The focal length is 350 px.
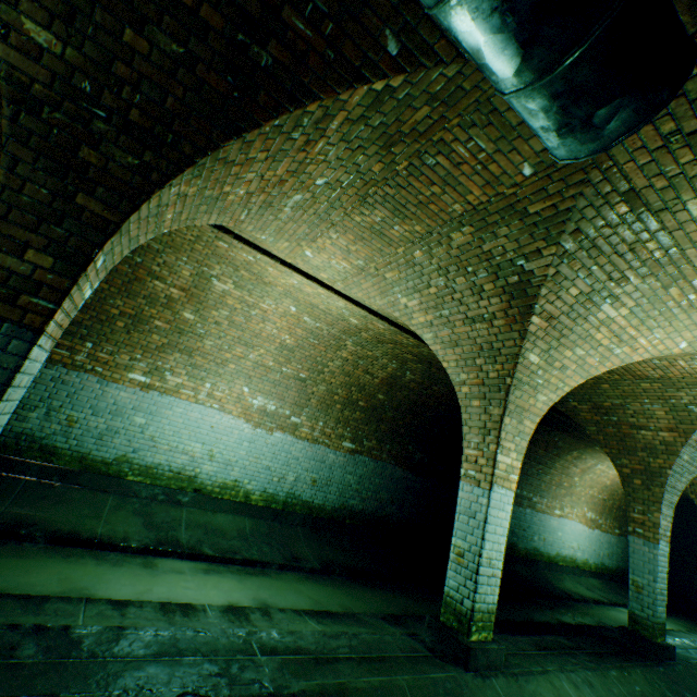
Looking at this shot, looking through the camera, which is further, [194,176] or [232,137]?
[194,176]

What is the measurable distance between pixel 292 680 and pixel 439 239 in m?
4.36

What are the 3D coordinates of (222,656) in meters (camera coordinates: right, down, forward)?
(-0.98, 2.41, 2.73)

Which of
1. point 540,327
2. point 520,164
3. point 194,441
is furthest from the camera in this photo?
point 194,441

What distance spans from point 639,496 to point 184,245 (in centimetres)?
982

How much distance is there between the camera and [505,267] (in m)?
3.87

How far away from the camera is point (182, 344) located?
23.1 ft

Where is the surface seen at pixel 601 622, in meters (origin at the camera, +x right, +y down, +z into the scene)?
(6.82, 7.38, 9.39)

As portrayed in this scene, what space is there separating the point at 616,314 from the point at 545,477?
36.4ft

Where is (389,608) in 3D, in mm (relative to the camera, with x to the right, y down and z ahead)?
(705, 4486, 6020)

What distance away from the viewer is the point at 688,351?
459 cm

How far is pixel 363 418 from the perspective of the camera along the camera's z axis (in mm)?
9164

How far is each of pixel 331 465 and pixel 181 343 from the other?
4.52 m

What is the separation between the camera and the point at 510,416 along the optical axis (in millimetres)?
4410

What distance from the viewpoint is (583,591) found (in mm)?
12141

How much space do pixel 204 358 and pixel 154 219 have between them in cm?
482

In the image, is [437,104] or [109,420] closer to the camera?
[437,104]

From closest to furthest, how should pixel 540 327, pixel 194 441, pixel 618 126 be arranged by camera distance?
pixel 618 126, pixel 540 327, pixel 194 441

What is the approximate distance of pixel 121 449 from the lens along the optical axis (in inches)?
254

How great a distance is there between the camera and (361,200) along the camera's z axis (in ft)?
12.8

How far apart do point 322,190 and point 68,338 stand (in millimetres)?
5520

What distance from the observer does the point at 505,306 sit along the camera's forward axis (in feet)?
13.5

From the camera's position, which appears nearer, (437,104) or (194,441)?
(437,104)
